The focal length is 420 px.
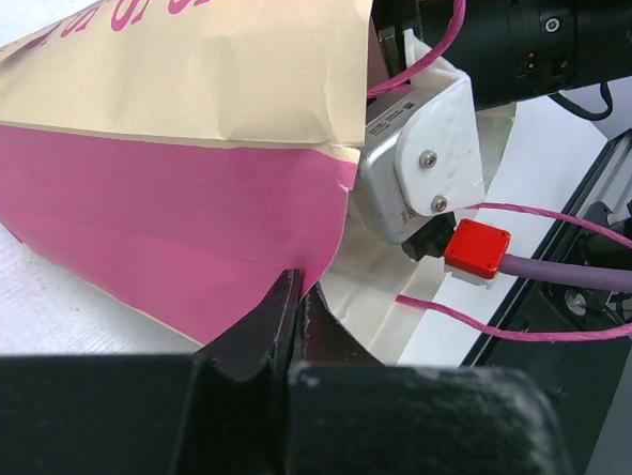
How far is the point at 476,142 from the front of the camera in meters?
0.137

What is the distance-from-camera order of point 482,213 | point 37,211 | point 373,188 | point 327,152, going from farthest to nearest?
point 482,213
point 37,211
point 373,188
point 327,152

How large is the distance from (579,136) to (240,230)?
64.8 centimetres

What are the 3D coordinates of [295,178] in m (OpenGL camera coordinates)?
(-0.006, 0.016, -0.114)

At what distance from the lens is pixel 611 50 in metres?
0.167

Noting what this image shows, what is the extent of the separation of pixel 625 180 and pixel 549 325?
32.7 centimetres

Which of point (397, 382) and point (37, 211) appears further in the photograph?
point (37, 211)

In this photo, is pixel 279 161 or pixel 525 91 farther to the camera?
pixel 525 91

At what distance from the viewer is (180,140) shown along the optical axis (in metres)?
0.127

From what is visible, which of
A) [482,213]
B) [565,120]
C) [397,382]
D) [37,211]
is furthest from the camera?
[565,120]

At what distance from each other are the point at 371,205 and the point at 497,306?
1.133 feet

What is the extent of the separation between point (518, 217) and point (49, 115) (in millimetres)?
476

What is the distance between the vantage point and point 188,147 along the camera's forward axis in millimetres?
127

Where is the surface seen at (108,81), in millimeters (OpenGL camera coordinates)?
(-72, 54, -143)

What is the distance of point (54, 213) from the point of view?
0.204 m

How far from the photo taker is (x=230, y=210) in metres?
0.136

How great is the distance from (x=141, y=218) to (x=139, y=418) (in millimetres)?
149

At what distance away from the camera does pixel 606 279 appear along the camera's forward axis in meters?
0.148

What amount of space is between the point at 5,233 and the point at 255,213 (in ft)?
0.823

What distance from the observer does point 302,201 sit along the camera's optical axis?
118 millimetres

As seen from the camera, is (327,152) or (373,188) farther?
(373,188)

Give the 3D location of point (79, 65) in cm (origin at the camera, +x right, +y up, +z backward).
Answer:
(-8.7, 6.3, -15.2)

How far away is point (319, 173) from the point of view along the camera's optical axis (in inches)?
4.30
